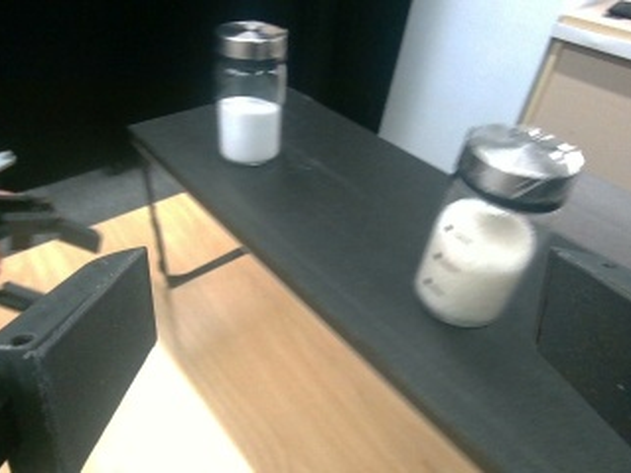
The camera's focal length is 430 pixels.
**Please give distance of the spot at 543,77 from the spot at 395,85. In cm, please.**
Roughly 71.0 cm.

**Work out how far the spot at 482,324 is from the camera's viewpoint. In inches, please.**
Roughly 11.4 in.

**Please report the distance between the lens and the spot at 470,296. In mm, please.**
Roughly 273 mm.

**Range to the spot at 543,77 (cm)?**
Roughly 158.5 cm.

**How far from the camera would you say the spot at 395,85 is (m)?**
Roughly 2.116 m.

